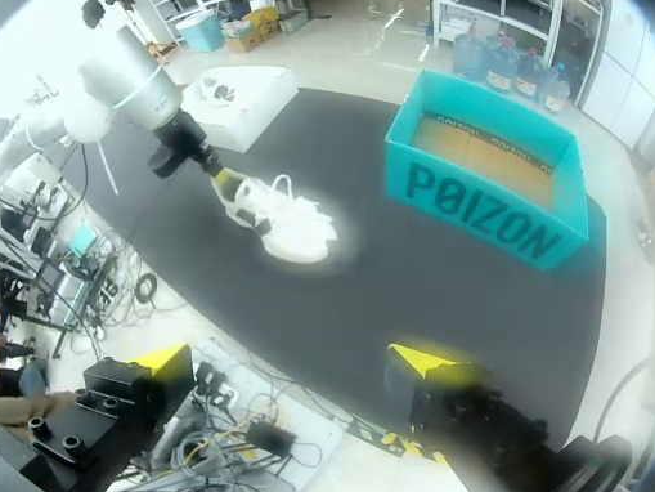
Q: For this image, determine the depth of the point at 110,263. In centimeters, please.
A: 152.2 centimeters
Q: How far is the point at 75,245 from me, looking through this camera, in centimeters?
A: 152.2 centimeters
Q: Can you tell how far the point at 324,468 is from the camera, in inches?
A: 35.5 inches
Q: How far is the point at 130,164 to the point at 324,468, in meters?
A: 1.488 meters
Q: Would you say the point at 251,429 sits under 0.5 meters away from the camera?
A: no
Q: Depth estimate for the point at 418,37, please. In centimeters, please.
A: 220.5 centimeters
